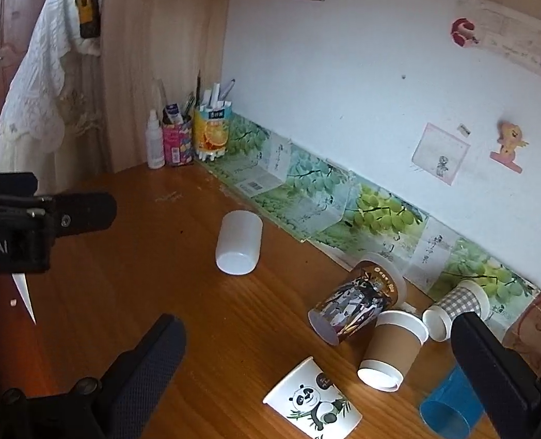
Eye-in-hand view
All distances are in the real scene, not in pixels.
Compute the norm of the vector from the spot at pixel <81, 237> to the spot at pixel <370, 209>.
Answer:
51.1 cm
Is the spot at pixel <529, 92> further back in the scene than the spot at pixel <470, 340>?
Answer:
yes
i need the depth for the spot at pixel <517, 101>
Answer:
28.2 cm
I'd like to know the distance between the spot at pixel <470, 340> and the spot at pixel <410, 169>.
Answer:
40.2 cm
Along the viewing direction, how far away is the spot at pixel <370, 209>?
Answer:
52.6 cm
